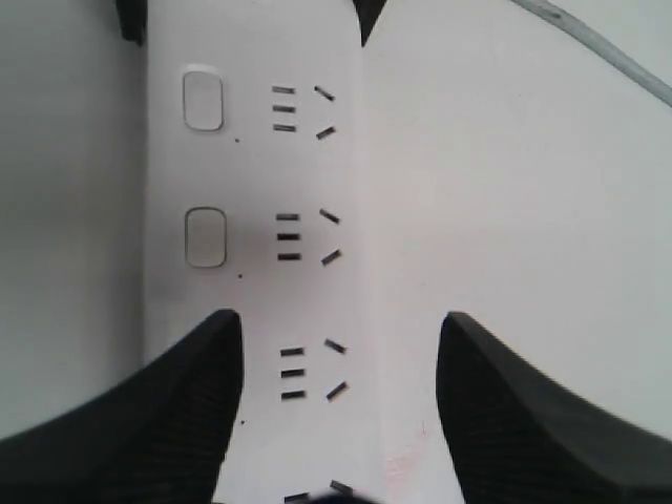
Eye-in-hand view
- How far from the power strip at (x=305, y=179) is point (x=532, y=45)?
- 152 mm
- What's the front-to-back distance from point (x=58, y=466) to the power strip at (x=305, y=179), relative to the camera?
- 108 mm
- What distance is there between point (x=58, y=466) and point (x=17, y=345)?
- 117 mm
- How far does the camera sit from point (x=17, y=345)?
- 153 mm
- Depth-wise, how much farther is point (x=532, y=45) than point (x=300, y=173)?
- 85 mm
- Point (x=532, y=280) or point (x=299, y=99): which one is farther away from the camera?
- point (x=532, y=280)
